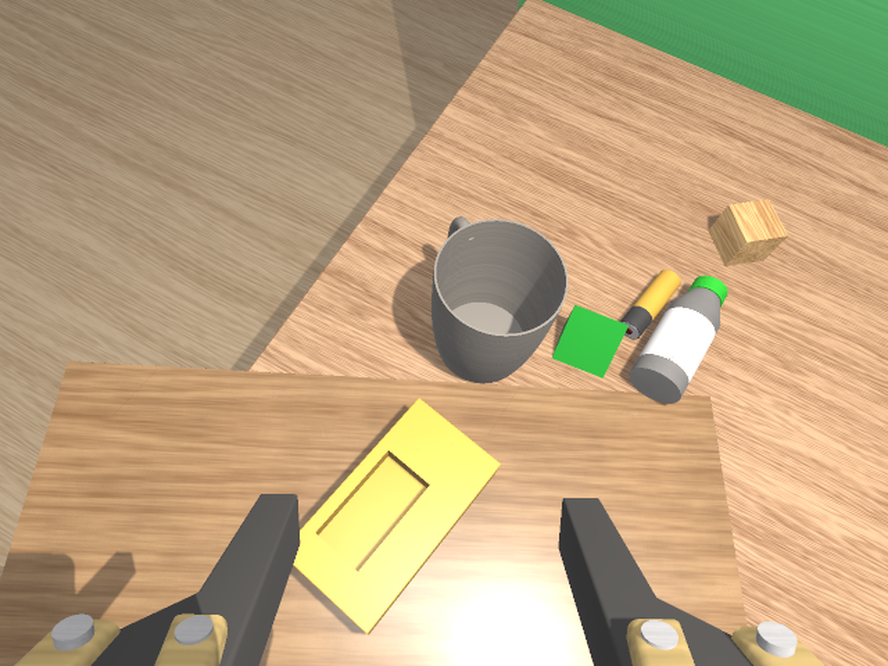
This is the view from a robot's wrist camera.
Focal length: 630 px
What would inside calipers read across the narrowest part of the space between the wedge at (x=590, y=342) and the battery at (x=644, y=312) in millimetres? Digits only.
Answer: 14
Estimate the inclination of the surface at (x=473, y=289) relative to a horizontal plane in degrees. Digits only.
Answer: 81
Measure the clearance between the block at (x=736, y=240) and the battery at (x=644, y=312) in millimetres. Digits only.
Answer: 60
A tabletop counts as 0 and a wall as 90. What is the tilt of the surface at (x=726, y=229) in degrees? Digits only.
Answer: 90
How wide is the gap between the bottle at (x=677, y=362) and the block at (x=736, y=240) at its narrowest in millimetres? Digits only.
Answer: 48
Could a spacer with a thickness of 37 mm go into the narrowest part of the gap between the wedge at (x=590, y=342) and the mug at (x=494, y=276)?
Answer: no
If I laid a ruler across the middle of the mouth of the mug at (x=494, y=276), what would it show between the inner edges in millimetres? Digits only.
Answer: 91
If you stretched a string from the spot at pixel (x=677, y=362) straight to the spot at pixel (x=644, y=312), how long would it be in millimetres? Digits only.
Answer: 61
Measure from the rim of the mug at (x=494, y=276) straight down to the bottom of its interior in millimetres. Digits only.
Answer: 108
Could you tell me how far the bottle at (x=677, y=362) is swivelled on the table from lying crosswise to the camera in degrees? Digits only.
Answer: 55
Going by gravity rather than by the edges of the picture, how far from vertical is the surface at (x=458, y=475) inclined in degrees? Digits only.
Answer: 90
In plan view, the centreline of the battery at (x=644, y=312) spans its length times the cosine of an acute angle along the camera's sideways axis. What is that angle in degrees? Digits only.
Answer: 50
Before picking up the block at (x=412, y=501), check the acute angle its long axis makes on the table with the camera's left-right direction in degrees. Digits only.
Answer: 51
